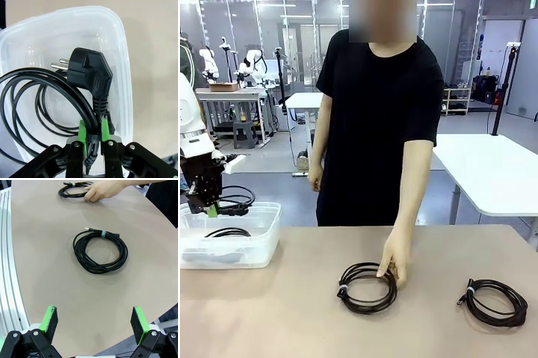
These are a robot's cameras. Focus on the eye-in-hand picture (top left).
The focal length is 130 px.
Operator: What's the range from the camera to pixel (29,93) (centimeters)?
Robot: 28.4
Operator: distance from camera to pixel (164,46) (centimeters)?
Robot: 27.6
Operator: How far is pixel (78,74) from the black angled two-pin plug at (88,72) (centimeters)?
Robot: 0.9
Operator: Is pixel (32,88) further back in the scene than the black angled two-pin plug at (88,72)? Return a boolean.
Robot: true
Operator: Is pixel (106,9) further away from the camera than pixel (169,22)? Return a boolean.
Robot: false
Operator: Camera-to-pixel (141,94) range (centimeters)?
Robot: 30.8
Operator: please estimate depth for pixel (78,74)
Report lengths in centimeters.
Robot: 11.7
